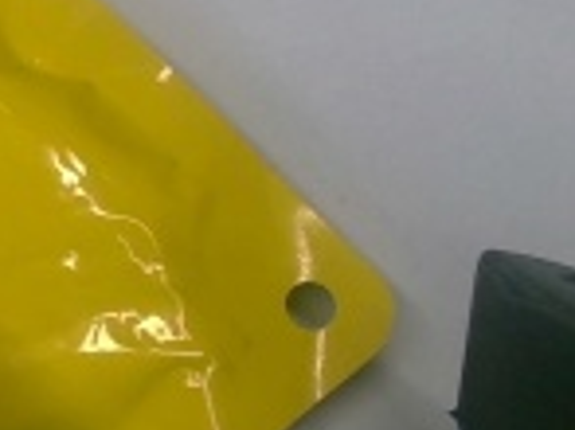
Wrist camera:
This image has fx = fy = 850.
1. Is the pouch at column 17, row 322 further back in the scene than the spot at column 291, row 177? Return a boolean.
false
2. How far away does the spot at column 80, row 381 sit from the point where this was shot?
approximately 103 millimeters
3. Would you say the spot at column 428, row 424 sits under 200 millimeters away from the camera? Return a boolean.
true
4. If I drew a straight line from the spot at column 455, row 412 to the pouch at column 17, row 322, how long would it be?
approximately 57 millimeters
5. Measure the straight-line distance from the spot at column 80, row 381 to the spot at column 291, row 177.
approximately 50 millimeters
6. Camera distance of the spot at column 338, row 271?
approximately 120 millimeters
7. Distance of the spot at column 314, row 365 from the lens?
approximately 114 millimeters
8. Depth reading at the spot at column 440, row 369?
approximately 122 millimeters
